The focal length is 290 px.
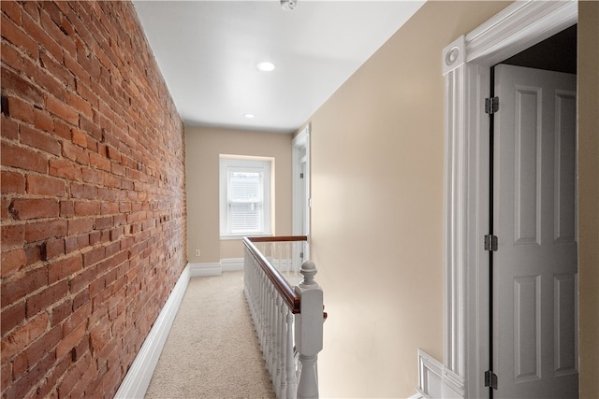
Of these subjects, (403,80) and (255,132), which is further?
(255,132)

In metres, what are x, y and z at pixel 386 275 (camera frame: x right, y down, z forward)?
(0.71, 0.62, 2.34)

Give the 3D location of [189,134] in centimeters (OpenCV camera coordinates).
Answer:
(-188, -112, 489)

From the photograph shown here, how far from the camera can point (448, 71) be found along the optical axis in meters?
1.68

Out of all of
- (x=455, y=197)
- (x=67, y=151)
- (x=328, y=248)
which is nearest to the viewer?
(x=67, y=151)

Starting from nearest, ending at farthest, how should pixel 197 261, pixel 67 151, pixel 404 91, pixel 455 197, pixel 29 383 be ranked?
pixel 29 383 < pixel 67 151 < pixel 455 197 < pixel 404 91 < pixel 197 261

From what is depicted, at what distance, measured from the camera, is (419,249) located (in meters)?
1.94

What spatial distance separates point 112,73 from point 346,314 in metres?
2.84

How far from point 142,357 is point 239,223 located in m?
3.69

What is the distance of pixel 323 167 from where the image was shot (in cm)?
377

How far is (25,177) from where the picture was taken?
32.5 inches

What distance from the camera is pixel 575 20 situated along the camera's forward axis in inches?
46.1

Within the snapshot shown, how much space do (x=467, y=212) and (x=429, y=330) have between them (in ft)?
2.68

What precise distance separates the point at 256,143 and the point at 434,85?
3829 mm

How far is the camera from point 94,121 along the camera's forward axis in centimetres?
128

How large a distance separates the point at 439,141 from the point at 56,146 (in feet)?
6.21

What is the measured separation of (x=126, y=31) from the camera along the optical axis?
1.76m

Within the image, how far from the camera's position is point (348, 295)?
118 inches

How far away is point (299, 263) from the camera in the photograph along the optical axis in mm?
5039

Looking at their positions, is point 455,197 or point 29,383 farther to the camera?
point 455,197

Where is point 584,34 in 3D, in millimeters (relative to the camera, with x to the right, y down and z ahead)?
(442, -257, 443)

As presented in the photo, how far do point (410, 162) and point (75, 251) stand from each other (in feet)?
6.46

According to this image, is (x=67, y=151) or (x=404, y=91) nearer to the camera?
(x=67, y=151)
